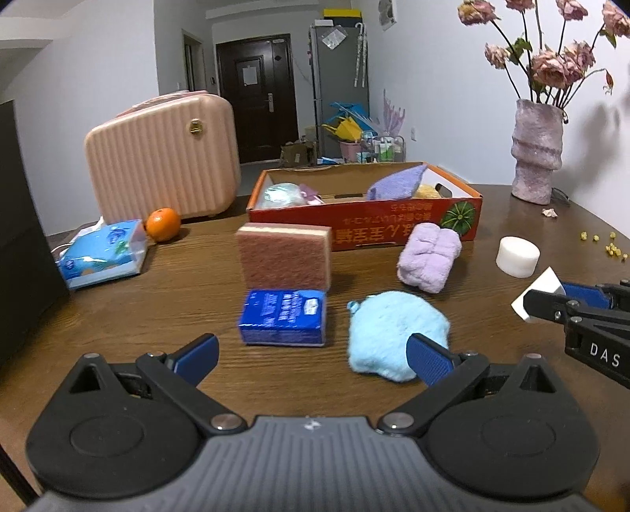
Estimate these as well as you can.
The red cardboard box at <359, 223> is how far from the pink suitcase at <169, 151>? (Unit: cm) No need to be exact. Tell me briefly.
Estimated: 36 centimeters.
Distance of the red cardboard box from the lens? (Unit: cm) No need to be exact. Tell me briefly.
37 centimeters, roughly.
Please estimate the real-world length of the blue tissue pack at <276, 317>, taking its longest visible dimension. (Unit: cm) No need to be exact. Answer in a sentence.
It's about 7 centimeters long.
